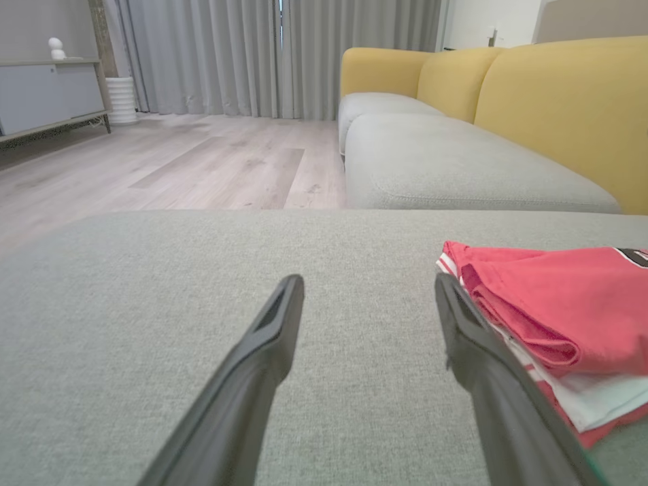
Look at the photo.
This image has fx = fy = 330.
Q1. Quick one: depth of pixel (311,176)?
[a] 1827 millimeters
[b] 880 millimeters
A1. [a]

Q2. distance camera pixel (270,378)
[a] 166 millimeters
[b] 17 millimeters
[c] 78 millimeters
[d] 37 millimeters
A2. [c]

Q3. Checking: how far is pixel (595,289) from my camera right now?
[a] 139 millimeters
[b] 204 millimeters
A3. [b]

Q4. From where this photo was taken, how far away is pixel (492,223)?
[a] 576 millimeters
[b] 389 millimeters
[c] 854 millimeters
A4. [b]

